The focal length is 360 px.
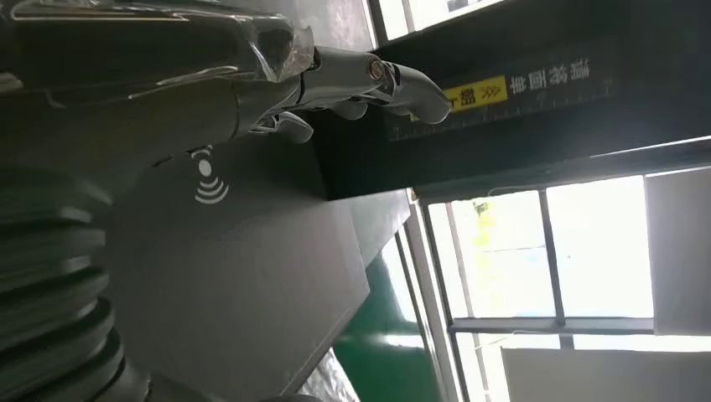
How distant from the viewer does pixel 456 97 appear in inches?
12.38
